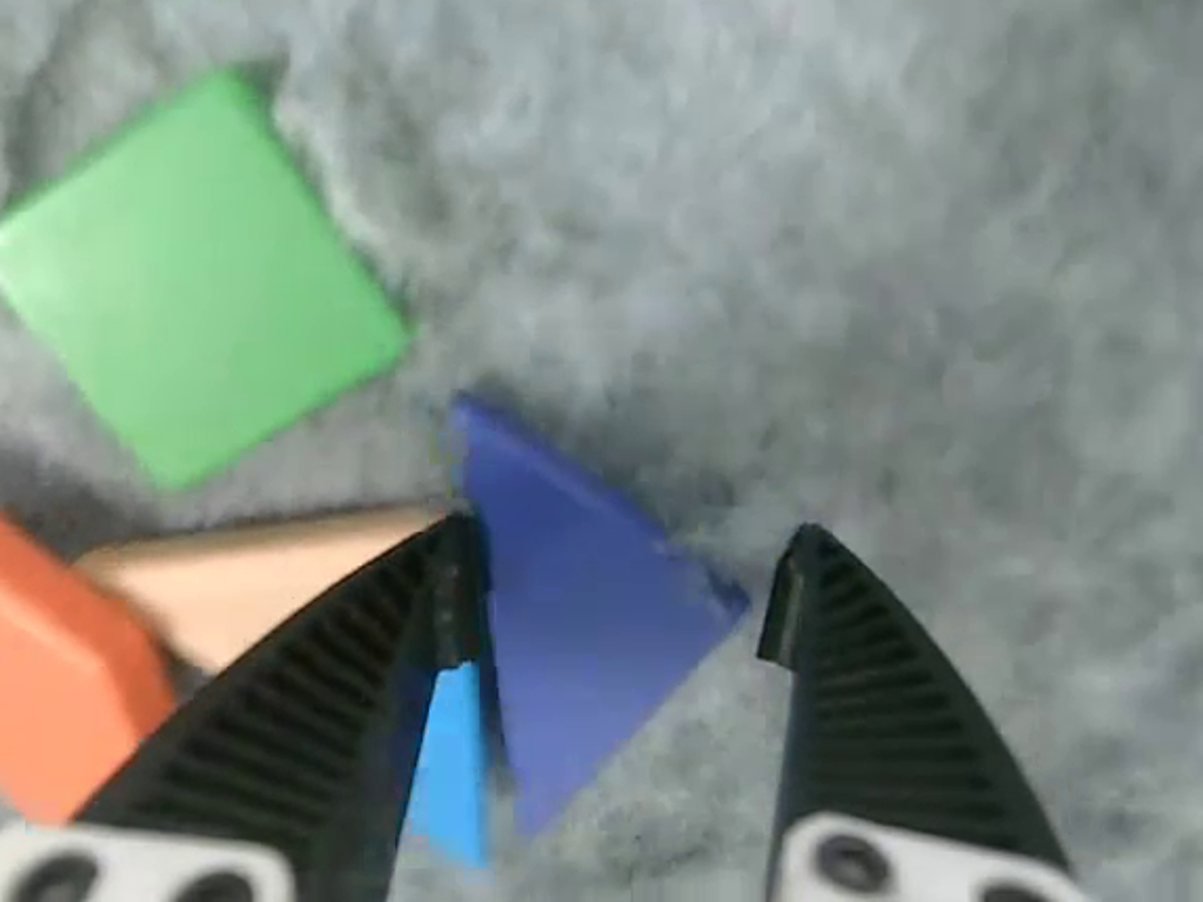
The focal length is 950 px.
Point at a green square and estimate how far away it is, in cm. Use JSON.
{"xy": [190, 282], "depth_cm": 10.4}
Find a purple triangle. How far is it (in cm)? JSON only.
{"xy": [602, 612], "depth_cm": 12.5}
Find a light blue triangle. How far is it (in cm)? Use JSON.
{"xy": [449, 806], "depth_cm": 13.6}
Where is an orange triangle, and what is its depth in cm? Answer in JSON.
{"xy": [59, 686], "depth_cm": 11.7}
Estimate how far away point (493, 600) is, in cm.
12.6
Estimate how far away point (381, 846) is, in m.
0.093
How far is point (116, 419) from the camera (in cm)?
10.9
